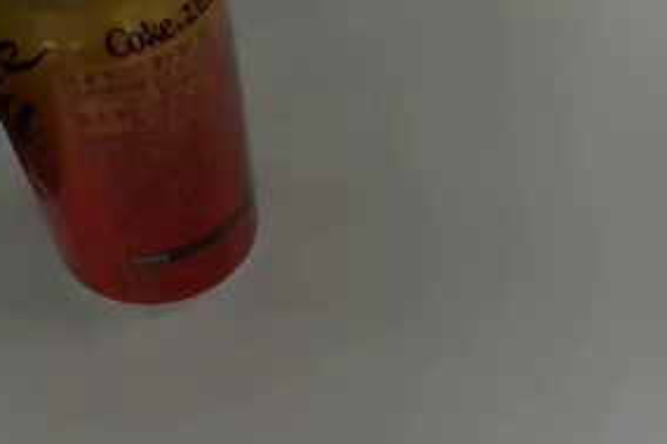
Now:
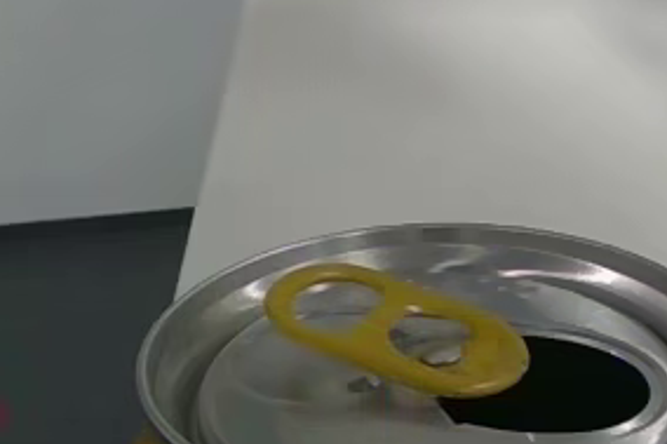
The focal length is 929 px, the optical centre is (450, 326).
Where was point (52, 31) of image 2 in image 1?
out of view
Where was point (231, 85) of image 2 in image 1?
out of view
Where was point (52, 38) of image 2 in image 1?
out of view
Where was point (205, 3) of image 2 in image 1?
out of view
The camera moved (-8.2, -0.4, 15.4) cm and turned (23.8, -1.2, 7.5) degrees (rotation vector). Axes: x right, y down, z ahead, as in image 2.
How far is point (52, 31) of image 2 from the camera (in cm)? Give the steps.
Same point in image 1: out of view, so can't triangulate
Depth by eye: about 192.5 cm
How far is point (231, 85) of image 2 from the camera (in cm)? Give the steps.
Same point in image 1: out of view, so can't triangulate
Depth by eye: about 53.6 cm
